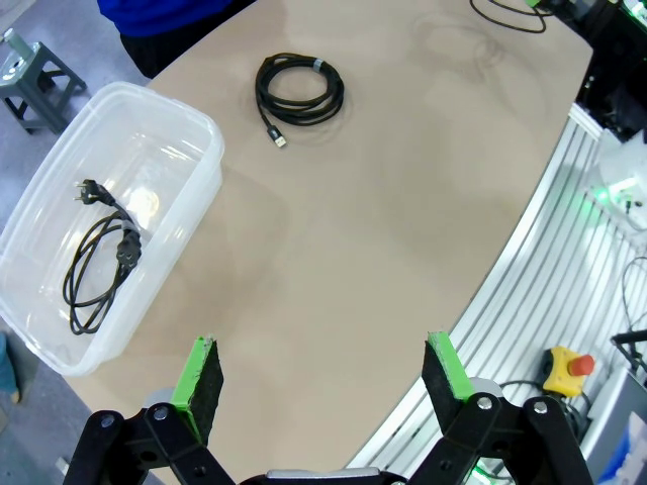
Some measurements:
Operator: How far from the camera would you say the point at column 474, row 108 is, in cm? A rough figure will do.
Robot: 54 cm
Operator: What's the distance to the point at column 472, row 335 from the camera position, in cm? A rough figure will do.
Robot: 59 cm
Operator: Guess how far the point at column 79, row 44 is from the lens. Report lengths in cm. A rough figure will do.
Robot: 163 cm
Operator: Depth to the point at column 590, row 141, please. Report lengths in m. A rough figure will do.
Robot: 0.72 m
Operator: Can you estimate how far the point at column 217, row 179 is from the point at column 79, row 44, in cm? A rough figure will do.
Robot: 212 cm
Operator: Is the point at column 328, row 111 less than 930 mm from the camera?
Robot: yes
